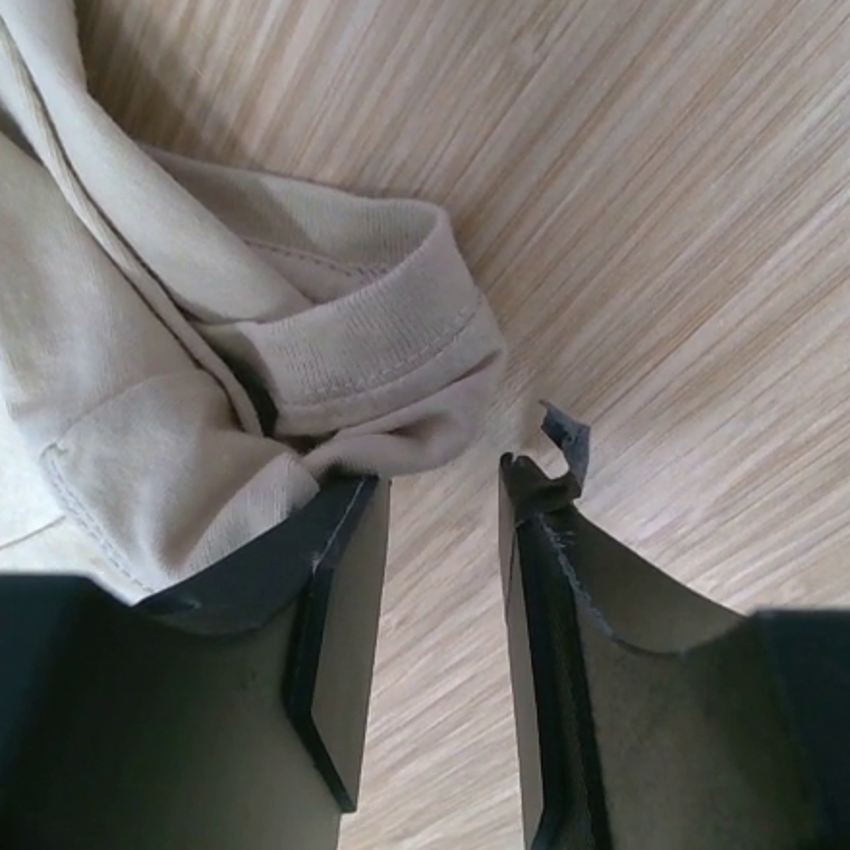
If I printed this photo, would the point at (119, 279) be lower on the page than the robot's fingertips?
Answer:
Nope
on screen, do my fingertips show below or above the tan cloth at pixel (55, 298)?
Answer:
Below
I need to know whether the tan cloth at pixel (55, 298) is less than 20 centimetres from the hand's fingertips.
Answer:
Yep
